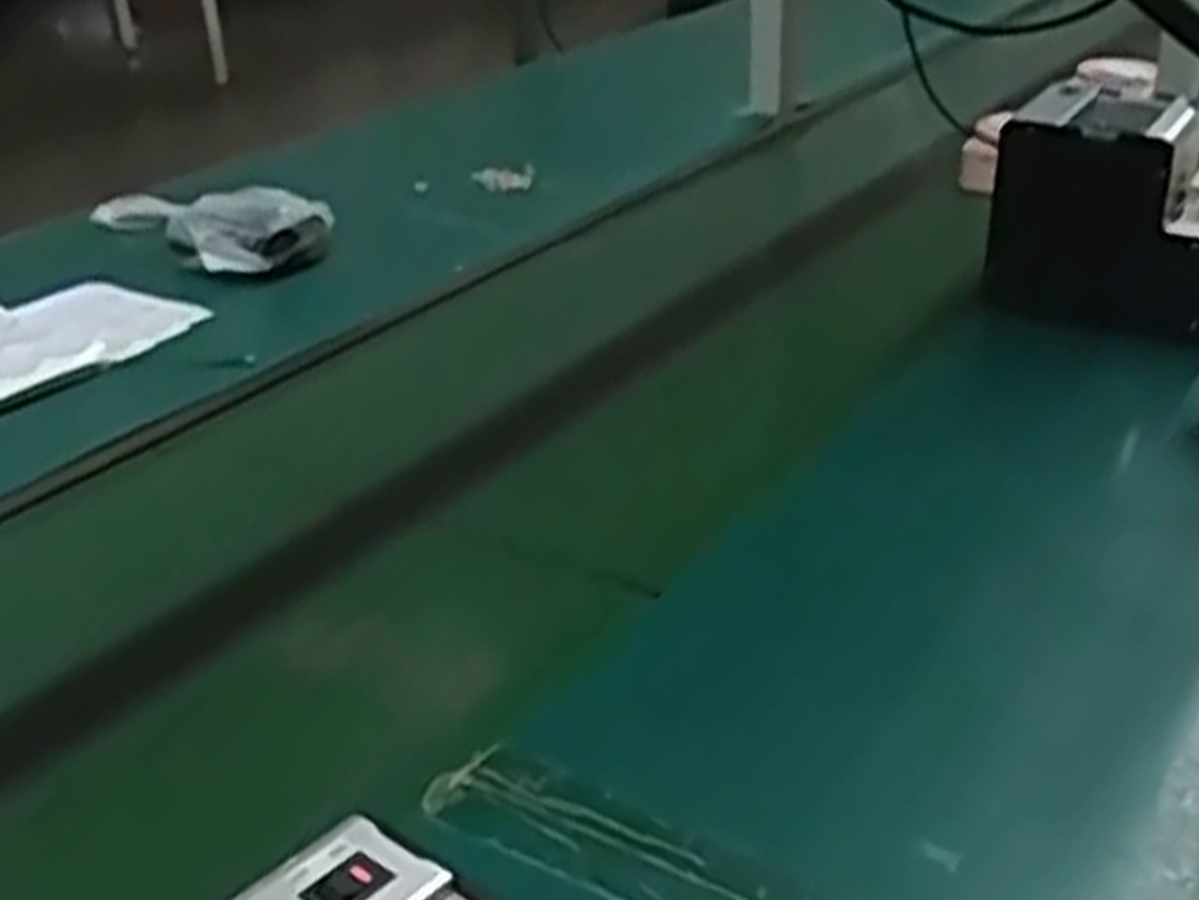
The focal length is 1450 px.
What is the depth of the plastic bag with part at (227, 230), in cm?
122.7
